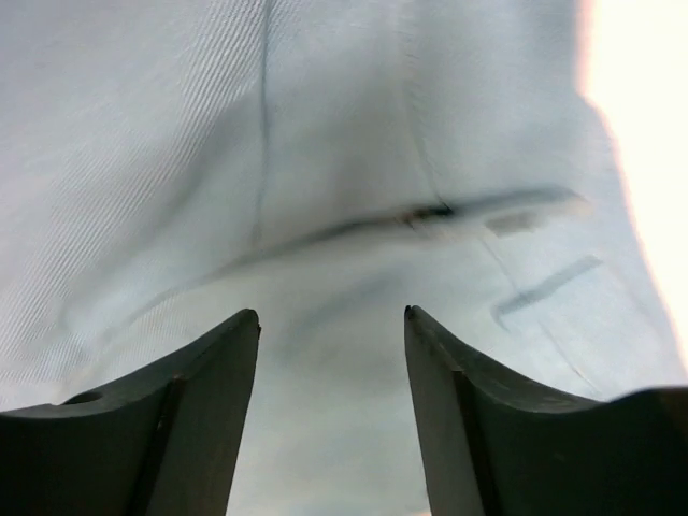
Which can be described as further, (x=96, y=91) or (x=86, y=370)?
(x=86, y=370)

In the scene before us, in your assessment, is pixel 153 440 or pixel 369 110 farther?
pixel 369 110

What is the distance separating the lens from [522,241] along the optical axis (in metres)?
0.185

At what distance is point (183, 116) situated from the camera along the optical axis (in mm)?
160

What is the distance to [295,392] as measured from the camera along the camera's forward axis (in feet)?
0.760

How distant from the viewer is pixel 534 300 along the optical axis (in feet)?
0.657

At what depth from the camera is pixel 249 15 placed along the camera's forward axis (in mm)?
143

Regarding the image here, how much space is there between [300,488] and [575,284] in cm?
21.1

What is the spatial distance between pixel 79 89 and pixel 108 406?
0.139 m

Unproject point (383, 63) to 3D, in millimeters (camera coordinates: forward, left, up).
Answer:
(150, -13, 70)

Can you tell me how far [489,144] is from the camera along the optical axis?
0.164 m

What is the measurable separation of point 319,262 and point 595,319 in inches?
5.40

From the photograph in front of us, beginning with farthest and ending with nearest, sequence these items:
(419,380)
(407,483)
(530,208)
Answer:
1. (407,483)
2. (530,208)
3. (419,380)

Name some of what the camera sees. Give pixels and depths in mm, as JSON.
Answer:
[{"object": "cloth", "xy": [324, 194], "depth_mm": 175}]

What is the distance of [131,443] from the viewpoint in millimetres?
62

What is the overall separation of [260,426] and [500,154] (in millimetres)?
194

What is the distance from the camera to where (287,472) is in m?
0.269

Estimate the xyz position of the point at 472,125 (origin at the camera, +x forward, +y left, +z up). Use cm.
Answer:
(16.0, -4.8, 5.1)
